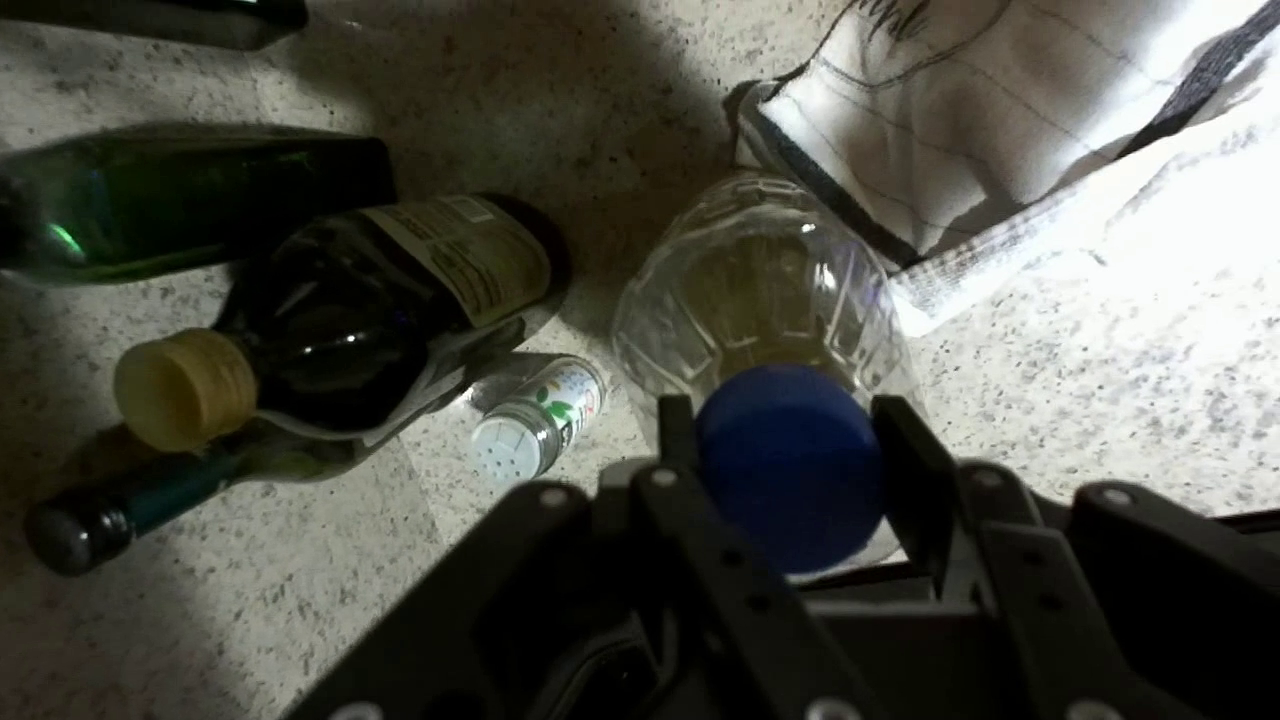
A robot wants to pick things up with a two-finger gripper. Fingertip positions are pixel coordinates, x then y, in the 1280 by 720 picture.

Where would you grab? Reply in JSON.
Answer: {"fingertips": [[464, 449], [604, 426]]}

